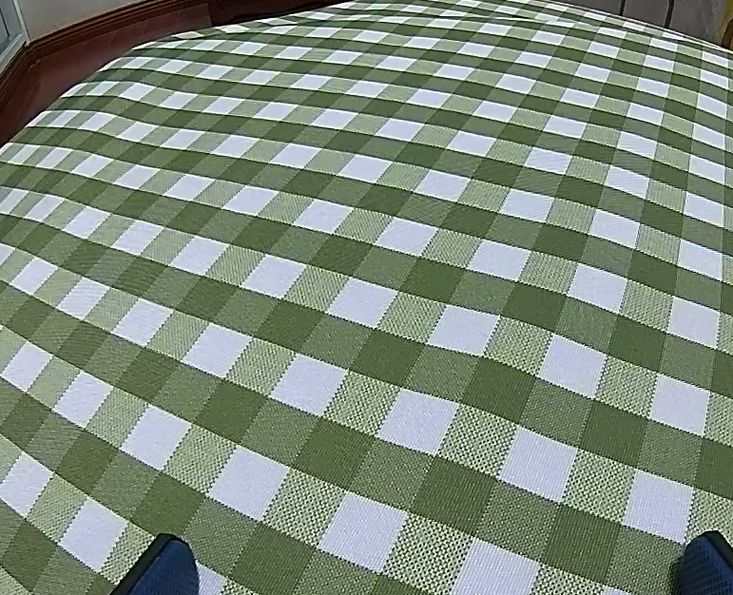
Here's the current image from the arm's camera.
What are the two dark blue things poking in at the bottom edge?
They look like the tips of the gripper's fingers.
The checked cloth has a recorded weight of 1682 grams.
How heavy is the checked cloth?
1682 grams
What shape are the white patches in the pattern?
Roughly square
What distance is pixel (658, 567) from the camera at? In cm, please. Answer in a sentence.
I'd estimate 10.0 cm.
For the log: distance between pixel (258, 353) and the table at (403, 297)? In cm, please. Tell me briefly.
Close to 4.1 cm.
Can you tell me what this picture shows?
A surface covered with a green and white checked cloth fills most of the view, with a bit of reddish-brown floor behind it and two dark blue gripper tips at the bottom edge.
